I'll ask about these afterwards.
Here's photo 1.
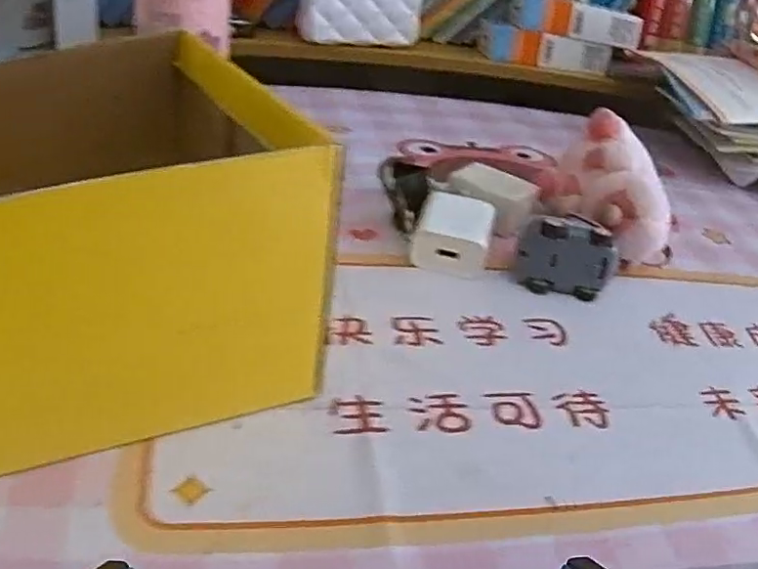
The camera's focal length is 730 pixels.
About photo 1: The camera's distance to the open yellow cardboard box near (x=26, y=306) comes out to 23.3 cm.
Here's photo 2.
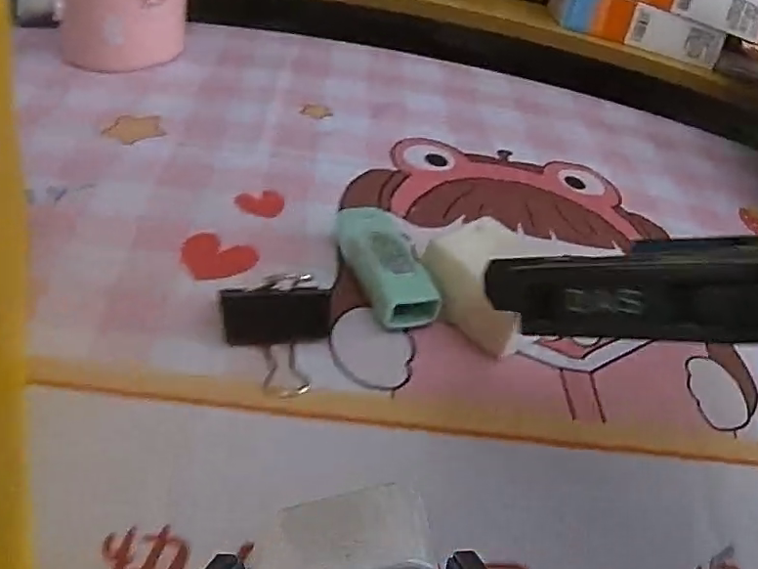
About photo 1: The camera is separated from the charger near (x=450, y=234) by 41.9 cm.
